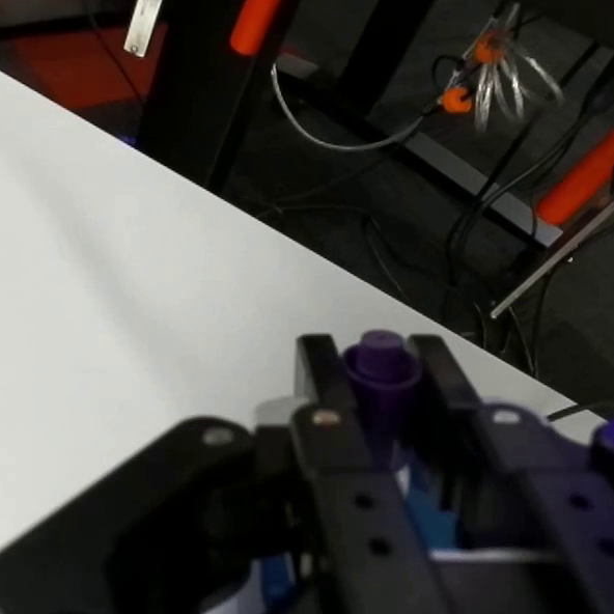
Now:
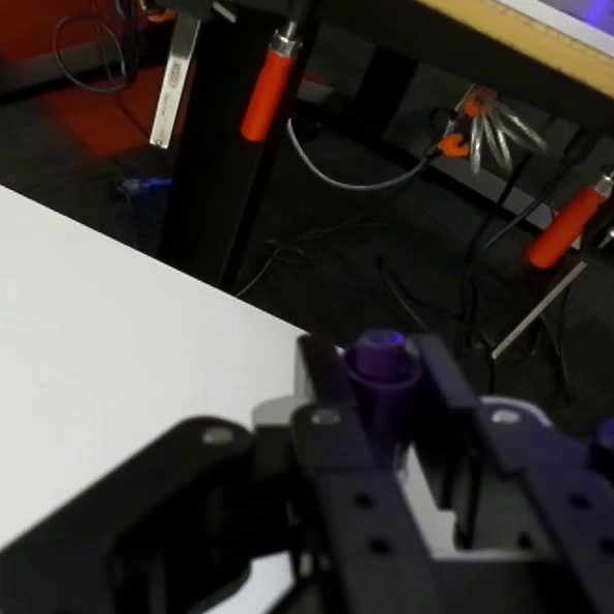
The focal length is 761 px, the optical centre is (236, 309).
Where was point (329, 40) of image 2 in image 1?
[317, 19]
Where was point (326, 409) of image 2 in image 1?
on the gripper
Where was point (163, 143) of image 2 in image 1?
[140, 50]
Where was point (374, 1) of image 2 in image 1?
out of view
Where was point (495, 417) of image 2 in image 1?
on the gripper
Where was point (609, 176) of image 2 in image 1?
out of view
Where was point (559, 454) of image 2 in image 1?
on the gripper
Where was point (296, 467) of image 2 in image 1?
on the gripper
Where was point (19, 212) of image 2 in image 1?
out of view
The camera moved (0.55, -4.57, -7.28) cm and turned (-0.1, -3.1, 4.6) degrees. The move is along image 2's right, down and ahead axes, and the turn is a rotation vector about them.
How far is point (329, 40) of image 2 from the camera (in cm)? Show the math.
Match in image 1: (317, 19)
Lens distortion: small
Corrected for the turn = (317, 19) rotated by (0.1, 3.1, -4.6) degrees = (335, 8)
Shift in y = 8 - 40 = -32 px
Pixels from centre = 8 - 309 = -301 px
Depth = (focal length * move down - pixels from centre * move ahead) / shift = (761 * (-4.57) - (-301) * (-7.28)) / (-32) = (-3477.77 - 2191.28) / (-32) = -5669.05 / (-32) = 177.2 cm
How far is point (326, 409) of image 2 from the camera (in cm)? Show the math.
Match in image 1: it moves with the camera, so can't triangulate
Estimated depth ~ 13.0 cm
